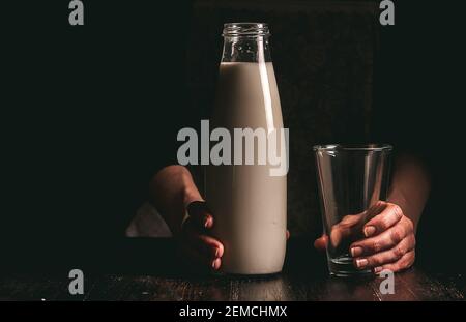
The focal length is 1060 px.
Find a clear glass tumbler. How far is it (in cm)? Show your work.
Position in the image: (349, 196)
Endpoints: (338, 275), (357, 145)
Size in pixels = √((357 - 338)² + (275 - 145)²) = 131 px
Actual size ≈ 13.8 cm
Depth = focal length · actual size / size in pixels = 1060 · 13.8 / 131 = 111.7 cm
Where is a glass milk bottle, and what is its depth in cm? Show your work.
Position in the image: (250, 155)
Endpoints: (245, 23), (252, 273)
Size in pixels = √((252 - 245)² + (273 - 23)²) = 250 px
Actual size ≈ 26.8 cm
Depth = focal length · actual size / size in pixels = 1060 · 26.8 / 250 = 113.6 cm
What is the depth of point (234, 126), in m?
1.130
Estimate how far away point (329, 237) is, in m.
1.121
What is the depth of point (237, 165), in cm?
112.3
